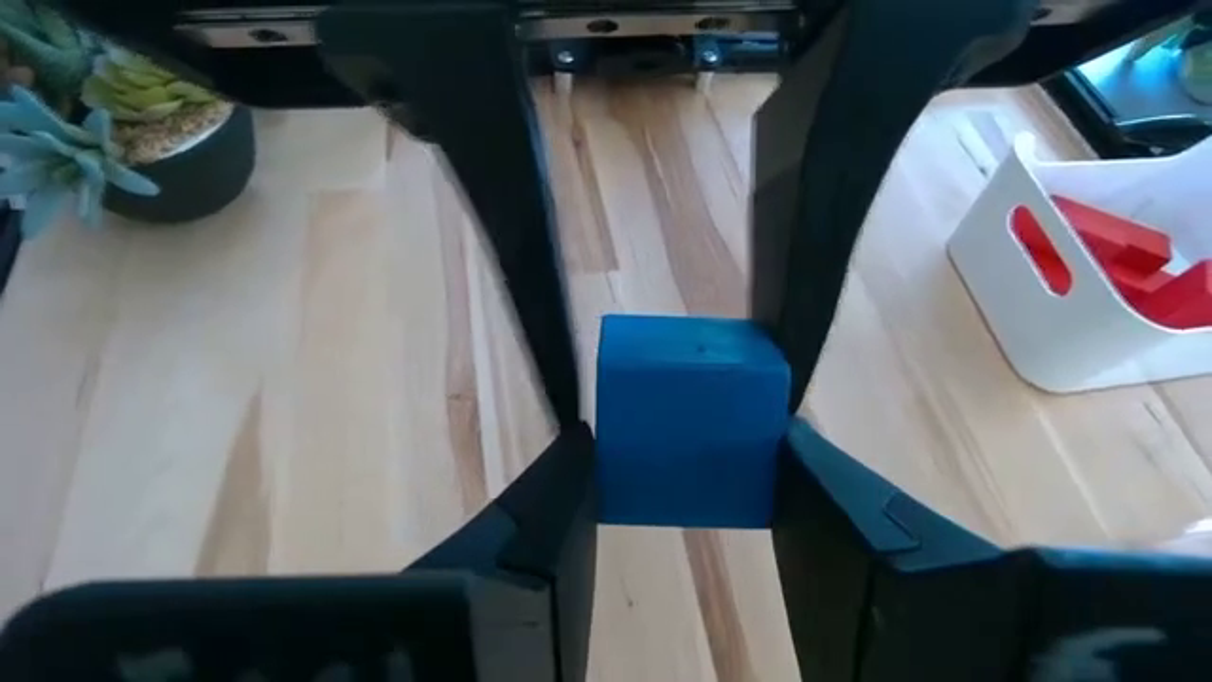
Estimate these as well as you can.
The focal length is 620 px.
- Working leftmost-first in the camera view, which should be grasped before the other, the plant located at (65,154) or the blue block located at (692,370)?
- The plant.
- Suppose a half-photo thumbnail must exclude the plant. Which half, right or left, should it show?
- Right.
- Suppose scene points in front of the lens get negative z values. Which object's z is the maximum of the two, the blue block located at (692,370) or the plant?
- The blue block.
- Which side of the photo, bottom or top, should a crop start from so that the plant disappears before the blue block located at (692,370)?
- Top.
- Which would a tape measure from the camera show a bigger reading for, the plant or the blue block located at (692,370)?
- The plant.
